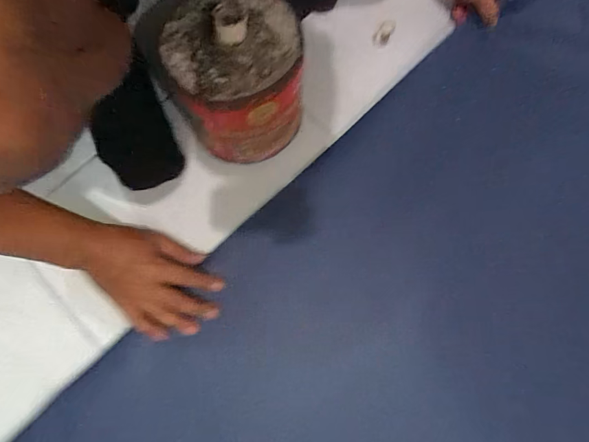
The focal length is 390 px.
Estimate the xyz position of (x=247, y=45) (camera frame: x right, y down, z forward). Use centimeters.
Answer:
(-4.8, -17.8, 39.1)

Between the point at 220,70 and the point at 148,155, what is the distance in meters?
0.19

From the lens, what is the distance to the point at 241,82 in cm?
38.7

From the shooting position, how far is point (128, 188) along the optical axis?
51.7 centimetres

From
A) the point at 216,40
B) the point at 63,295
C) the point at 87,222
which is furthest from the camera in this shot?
the point at 63,295

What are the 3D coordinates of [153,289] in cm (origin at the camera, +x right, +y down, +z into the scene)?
(-16.0, 7.7, 44.9)

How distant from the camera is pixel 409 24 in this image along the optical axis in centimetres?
57.4

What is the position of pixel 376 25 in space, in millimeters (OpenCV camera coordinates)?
(122, -292, 574)

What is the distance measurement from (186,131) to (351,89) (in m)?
0.24

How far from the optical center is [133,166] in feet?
1.71

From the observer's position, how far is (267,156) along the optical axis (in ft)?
1.70

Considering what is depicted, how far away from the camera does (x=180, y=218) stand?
512mm

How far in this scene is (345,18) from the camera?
22.47 inches

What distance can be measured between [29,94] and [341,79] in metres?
0.44

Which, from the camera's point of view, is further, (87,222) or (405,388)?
(405,388)

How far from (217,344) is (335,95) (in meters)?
0.41

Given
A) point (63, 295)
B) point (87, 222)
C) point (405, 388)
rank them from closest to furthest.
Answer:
point (87, 222)
point (63, 295)
point (405, 388)

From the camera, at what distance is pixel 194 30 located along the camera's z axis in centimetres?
38.8

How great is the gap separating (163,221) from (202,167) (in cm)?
8.7

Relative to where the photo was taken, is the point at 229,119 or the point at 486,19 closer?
the point at 229,119

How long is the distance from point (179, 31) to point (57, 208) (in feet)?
0.72

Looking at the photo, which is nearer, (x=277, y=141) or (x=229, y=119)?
(x=229, y=119)

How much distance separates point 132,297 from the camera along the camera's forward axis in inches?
17.49
